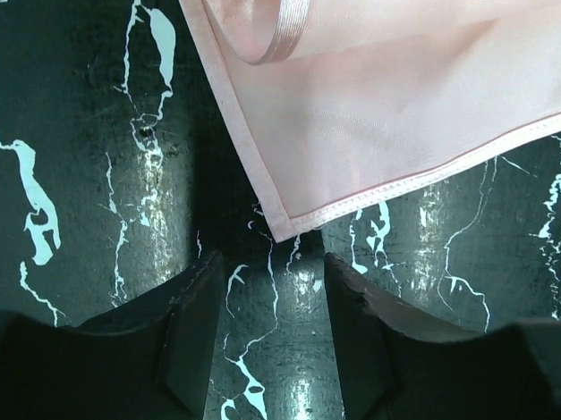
the spot at pixel column 13, row 133 camera range - 13.3cm
the spot at pixel column 199, row 183 camera range - 14.7cm
the spot at pixel column 92, row 26 camera range - 12.7cm
the spot at pixel column 330, row 227 camera range - 15.9cm
the spot at pixel column 253, row 376 camera range - 17.6cm
the spot at pixel column 278, row 70 camera range - 13.8cm
